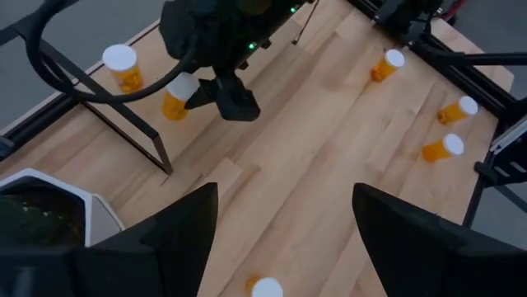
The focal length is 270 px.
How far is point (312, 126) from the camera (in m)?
0.548
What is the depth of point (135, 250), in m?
0.055
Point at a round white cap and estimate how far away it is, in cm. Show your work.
Pixel: (453, 143)
Edge pixels: (445, 136), (462, 153)
Apparent span = √((462 - 445)² + (153 - 136)²) = 24 px
Real span ≈ 4.6 cm
Depth = focal length · real span / apparent span = 270 · 4.6 / 24 = 51.8 cm
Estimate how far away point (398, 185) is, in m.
0.552
